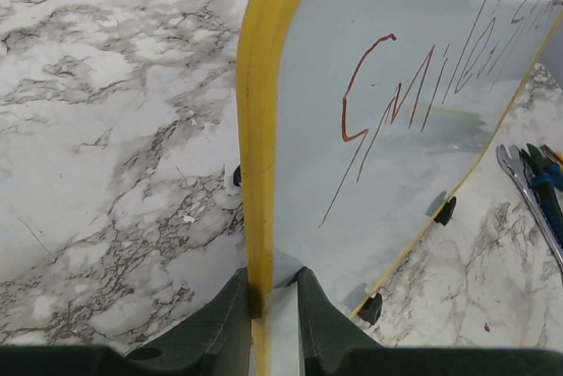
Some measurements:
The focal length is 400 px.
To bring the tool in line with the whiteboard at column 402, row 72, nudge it right.
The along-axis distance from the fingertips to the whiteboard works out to 3 cm.
